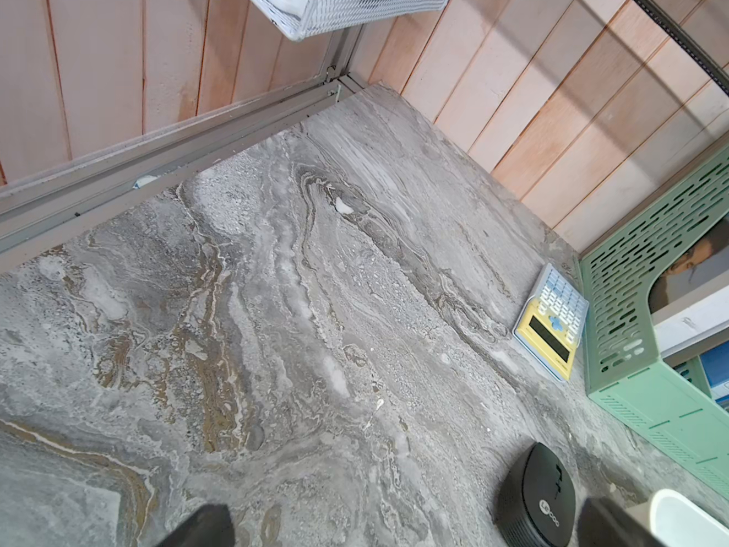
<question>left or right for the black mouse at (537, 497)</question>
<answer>right</answer>
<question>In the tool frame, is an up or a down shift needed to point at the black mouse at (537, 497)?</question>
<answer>down</answer>
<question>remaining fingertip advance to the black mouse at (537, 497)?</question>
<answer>4.9 in</answer>
